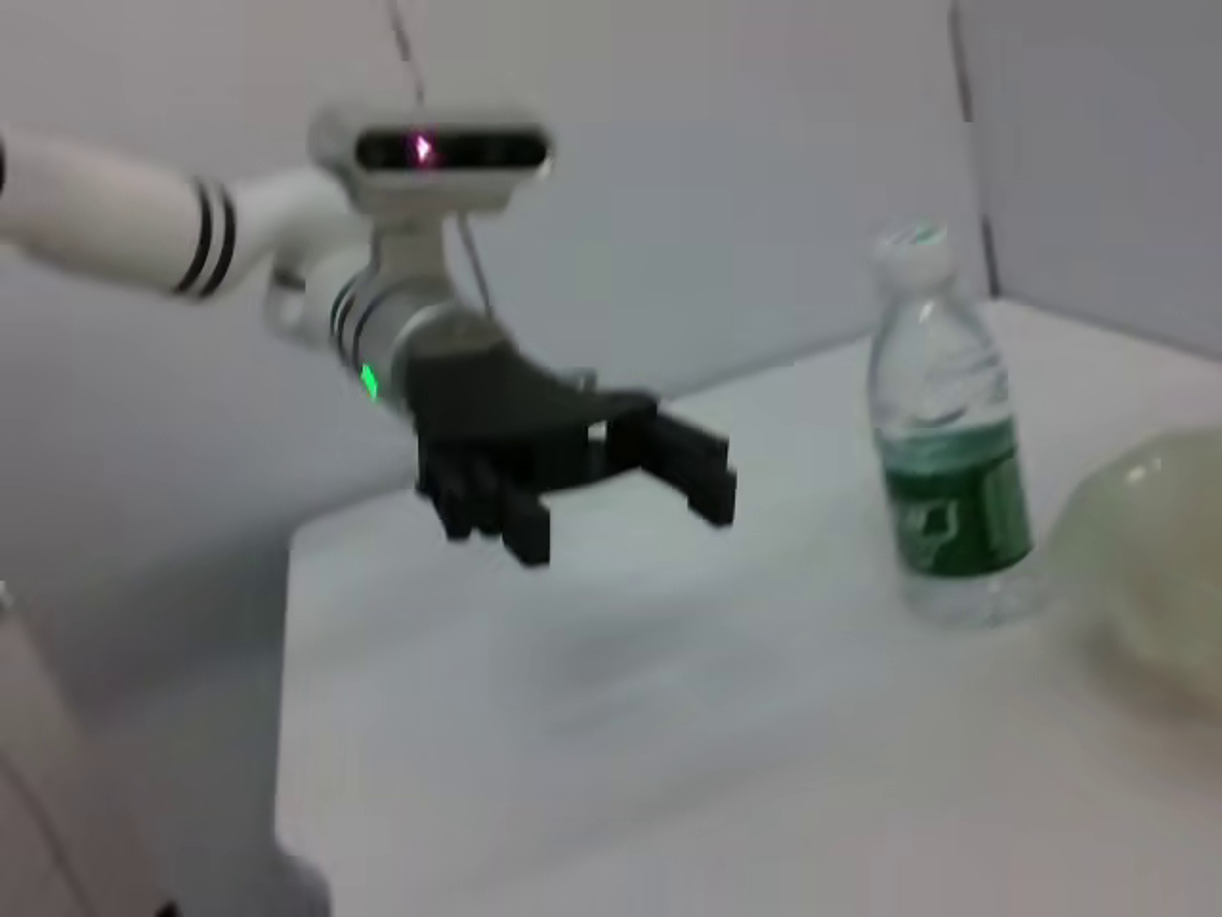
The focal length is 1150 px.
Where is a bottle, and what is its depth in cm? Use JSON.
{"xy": [940, 383], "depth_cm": 48.5}
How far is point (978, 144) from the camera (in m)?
0.915
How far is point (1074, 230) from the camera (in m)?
0.834
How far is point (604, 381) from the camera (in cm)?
91.7
